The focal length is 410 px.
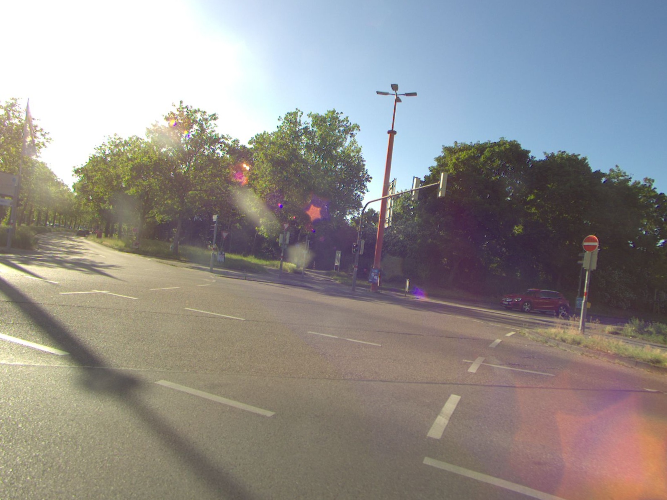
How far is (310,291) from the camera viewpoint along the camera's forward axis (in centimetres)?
1976

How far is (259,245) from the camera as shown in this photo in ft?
208

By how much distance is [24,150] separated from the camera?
100ft

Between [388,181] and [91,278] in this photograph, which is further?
[388,181]

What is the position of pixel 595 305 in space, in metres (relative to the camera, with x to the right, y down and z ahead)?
(23.90, 4.85, 36.81)

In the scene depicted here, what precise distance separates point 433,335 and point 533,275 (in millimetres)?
28647

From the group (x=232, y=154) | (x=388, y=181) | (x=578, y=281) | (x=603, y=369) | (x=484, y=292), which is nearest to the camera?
(x=603, y=369)

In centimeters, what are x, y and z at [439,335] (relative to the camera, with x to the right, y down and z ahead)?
(254, 197, 976)

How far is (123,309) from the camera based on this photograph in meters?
7.86

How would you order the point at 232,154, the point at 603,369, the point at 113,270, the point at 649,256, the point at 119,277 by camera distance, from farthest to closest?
the point at 232,154, the point at 649,256, the point at 113,270, the point at 119,277, the point at 603,369

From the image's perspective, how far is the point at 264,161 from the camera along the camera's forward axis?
43.6m

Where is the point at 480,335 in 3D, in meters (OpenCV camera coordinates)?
(3.85, 2.15, 10.59)

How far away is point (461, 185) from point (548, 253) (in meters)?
10.1

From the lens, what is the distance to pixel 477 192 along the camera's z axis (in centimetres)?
3271

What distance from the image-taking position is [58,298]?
831 cm

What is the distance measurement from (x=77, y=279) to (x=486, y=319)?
14.1 meters

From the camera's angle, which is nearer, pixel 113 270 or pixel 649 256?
pixel 113 270

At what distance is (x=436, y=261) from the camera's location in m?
39.2

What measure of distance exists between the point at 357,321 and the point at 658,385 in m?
6.17

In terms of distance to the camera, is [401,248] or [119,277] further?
[401,248]

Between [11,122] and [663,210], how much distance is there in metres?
59.9

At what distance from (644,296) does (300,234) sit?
36.6m

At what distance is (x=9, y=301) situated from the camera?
24.2 ft
